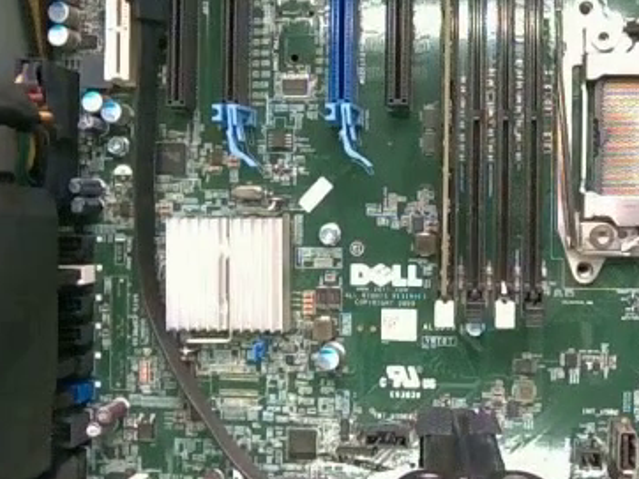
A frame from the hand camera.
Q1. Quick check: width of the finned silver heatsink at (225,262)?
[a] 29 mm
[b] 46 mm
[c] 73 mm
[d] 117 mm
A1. b

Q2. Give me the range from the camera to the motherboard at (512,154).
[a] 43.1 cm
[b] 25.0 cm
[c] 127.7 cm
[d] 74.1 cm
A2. b

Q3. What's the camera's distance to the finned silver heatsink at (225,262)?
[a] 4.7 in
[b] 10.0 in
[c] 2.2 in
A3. b

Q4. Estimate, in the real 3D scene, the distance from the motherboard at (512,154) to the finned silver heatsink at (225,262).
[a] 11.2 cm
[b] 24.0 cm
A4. a

